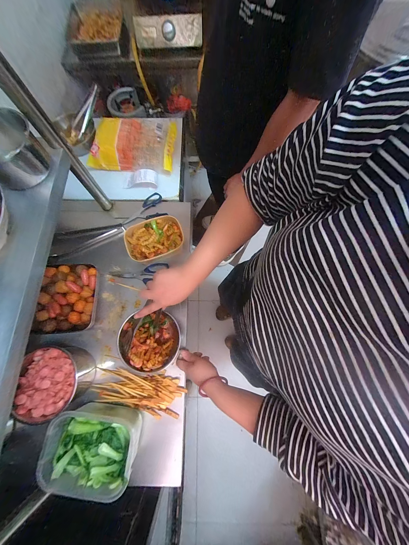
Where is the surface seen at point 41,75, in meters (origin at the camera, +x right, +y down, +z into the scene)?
(-0.841, -1.016, 1.015)

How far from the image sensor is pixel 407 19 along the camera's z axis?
1.161 metres

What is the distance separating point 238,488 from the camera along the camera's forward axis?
1178mm

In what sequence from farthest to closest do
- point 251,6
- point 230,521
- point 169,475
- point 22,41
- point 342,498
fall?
point 230,521
point 22,41
point 169,475
point 251,6
point 342,498

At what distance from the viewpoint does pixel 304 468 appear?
29.7 centimetres

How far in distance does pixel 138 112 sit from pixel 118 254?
78.7 centimetres

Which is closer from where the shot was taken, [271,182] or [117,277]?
[271,182]

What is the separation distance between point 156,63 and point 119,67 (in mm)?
195

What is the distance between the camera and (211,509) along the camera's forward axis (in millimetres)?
1131

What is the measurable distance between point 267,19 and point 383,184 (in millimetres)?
461

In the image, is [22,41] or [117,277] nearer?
[117,277]

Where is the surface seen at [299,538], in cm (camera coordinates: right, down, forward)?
(51.2, 143.0, 105.7)

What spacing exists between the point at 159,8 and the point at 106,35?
30.6 cm

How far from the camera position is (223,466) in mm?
1210

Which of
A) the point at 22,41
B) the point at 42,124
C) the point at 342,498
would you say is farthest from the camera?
the point at 22,41

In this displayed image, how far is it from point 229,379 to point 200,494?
2.170 feet

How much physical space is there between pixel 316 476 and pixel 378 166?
0.416m

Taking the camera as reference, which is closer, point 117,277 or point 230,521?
point 117,277

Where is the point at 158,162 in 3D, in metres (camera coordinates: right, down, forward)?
(-0.187, -0.445, 0.799)

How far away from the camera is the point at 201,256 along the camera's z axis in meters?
0.431

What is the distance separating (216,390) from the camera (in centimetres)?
40.9

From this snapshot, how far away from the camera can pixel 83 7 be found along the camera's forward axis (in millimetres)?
1096

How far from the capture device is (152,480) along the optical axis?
0.486 m
